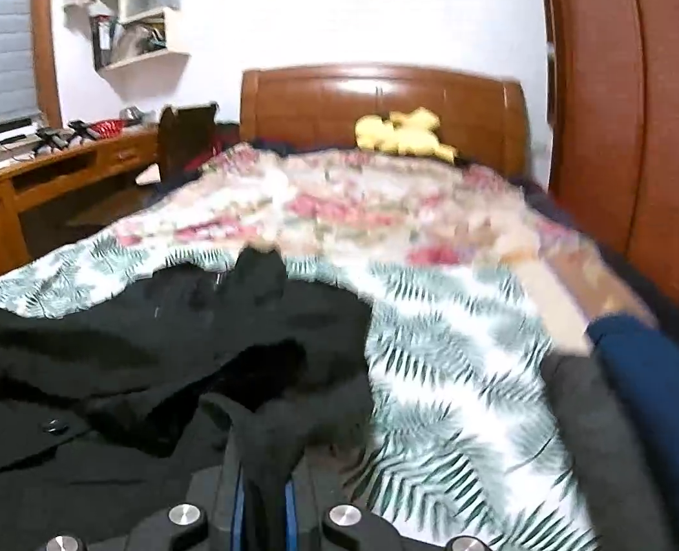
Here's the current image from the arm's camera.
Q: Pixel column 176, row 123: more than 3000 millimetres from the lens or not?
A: No
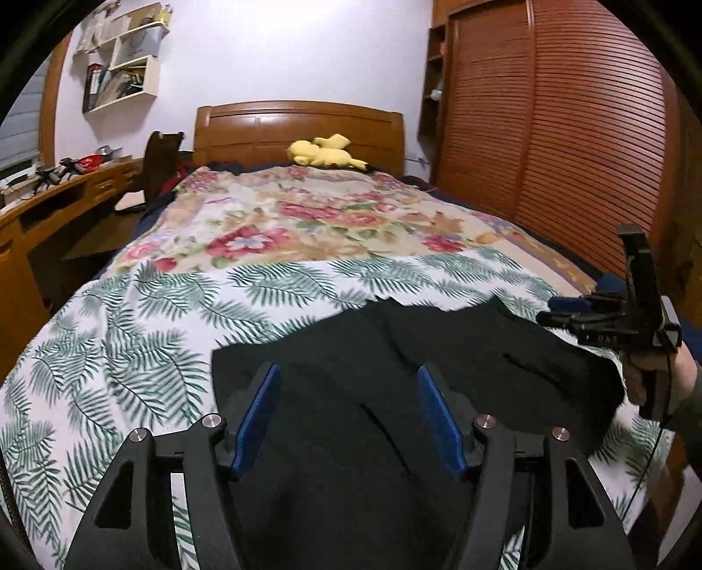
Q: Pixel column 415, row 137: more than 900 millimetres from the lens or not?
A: Yes
